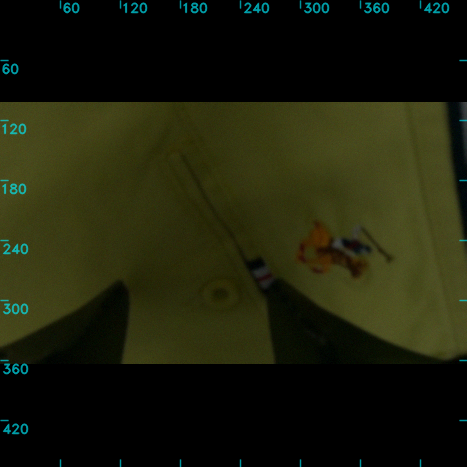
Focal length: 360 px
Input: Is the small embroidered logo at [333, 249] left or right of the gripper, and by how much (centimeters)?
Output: Right by 5.7 centimetres
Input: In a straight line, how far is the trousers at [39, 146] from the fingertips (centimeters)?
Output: Roughly 8.0 centimetres
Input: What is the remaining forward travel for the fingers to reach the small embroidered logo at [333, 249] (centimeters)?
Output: Roughly 1.1 centimetres
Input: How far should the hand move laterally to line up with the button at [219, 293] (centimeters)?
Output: Right by 1.0 centimetres
